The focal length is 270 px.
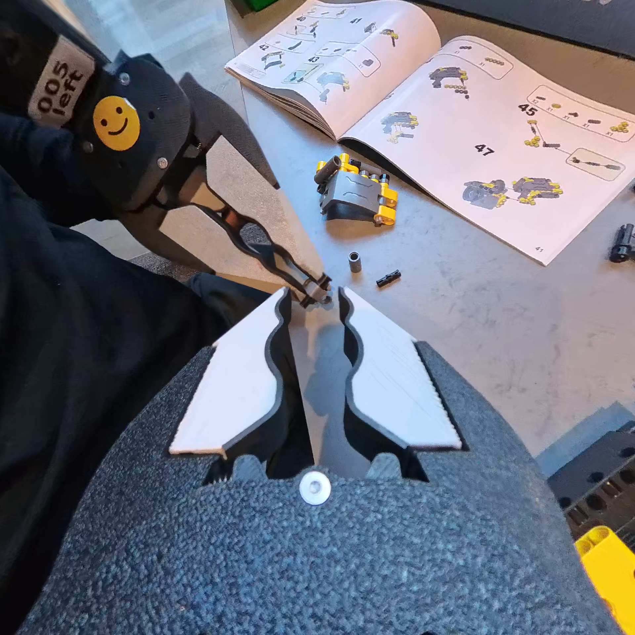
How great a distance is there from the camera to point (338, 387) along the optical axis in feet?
0.54

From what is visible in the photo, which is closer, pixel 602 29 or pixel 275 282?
pixel 275 282

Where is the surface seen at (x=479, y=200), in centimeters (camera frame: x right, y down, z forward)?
(11.0, -8.0, 18.2)

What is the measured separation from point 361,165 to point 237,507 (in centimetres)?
20.6

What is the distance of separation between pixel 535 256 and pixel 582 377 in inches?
2.86

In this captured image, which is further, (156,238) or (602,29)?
(602,29)

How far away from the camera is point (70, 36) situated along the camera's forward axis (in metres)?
0.11

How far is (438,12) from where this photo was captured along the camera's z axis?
0.25 m

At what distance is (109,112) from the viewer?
5.52 inches

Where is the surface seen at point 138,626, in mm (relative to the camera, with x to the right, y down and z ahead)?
(-25, 43, 37)

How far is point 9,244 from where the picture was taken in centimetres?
16.9

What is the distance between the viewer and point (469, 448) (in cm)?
6.3

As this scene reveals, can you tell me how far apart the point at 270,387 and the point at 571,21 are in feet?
1.11

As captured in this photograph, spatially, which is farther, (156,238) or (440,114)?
(440,114)

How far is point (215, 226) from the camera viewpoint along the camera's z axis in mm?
153

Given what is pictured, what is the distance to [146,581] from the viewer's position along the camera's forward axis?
0.04m

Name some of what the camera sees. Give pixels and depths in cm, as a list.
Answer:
- grey bushing [355, 262]: 17.2 cm
- open instruction booklet [429, 113]: 20.0 cm

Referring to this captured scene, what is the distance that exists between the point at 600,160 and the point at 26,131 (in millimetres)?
415
